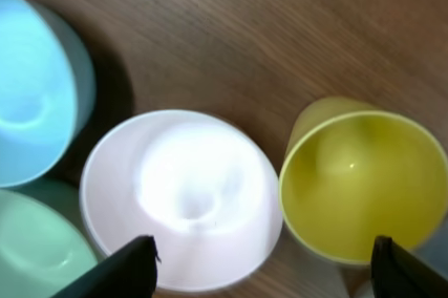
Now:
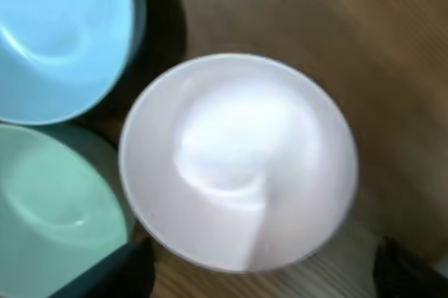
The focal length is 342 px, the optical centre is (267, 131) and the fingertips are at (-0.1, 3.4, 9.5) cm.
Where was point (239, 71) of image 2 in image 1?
[176, 120]
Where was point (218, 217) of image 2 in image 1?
[187, 245]
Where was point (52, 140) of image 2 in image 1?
[26, 197]
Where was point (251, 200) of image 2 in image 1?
[211, 225]
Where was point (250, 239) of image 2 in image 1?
[218, 259]
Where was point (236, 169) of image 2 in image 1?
[194, 200]
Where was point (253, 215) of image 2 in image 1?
[216, 237]
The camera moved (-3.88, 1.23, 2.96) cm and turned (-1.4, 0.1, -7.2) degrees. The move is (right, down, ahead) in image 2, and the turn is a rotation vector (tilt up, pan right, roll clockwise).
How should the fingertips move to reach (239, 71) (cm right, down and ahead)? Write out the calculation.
Same point in image 1: (176, 120)
Lens distortion: small
With the camera's turn undone = (176, 120) rotated by (1.4, -0.1, 7.2) degrees = (178, 100)
Parallax in x = 178 - 239 = -61 px
Pixels from centre = 178 - 267 = -89 px
Depth = (focal length * move right - pixels from centre * move ahead) / parallax = (342 * (-3.88) - (-89) * 2.96) / (-61) = (-1326.96 - (-263.44)) / (-61) = -1063.52 / (-61) = 17.4 cm
Right of the camera = (x - centre x) * depth / focal length = (239 - 267) * 17.4 / 342 = -1.4 cm
Down from the camera = (y - centre y) * depth / focal length = (71 - 131) * 17.4 / 342 = -3.1 cm
From the fingertips = (right, down, depth) - fingertips = (-1.4, -3.1, 17.4) - (-0.1, 3.4, 9.5) = (-1.3, -6.5, 7.9) cm
Would the fingertips close on that exact spot? no
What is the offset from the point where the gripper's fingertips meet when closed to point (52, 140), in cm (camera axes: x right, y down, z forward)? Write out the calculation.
Same point in image 1: (26, 197)
Lens distortion: small
With the camera's turn undone = (26, 197) rotated by (1.4, -0.1, 7.2) degrees = (20, 158)
Parallax in x = 20 - 52 = -32 px
Pixels from centre = 20 - 267 = -247 px
Depth = (focal length * move right - pixels from centre * move ahead) / parallax = (342 * (-3.88) - (-247) * 2.96) / (-32) = (-1326.96 - (-731.12)) / (-32) = -595.84 / (-32) = 18.6 cm
Right of the camera = (x - centre x) * depth / focal length = (52 - 267) * 18.6 / 342 = -11.7 cm
Down from the camera = (y - centre y) * depth / focal length = (140 - 131) * 18.6 / 342 = 0.5 cm
From the fingertips = (right, down, depth) - fingertips = (-11.7, 0.5, 18.6) - (-0.1, 3.4, 9.5) = (-11.6, -2.9, 9.1) cm
Would the fingertips close on that exact spot? no
